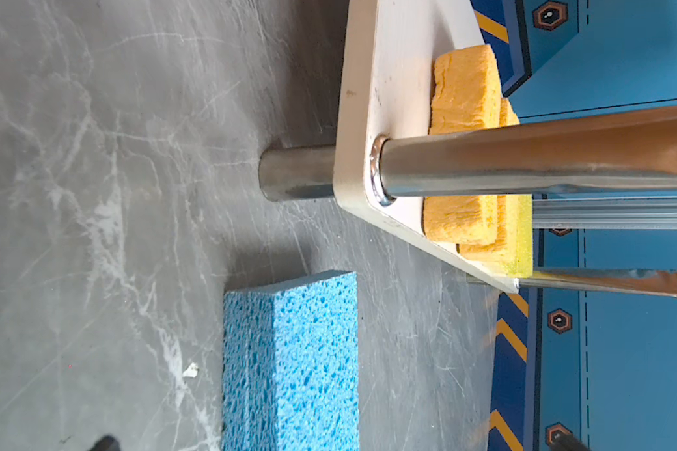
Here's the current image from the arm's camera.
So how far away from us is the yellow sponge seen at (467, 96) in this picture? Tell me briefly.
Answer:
Roughly 24.8 cm from the viewpoint.
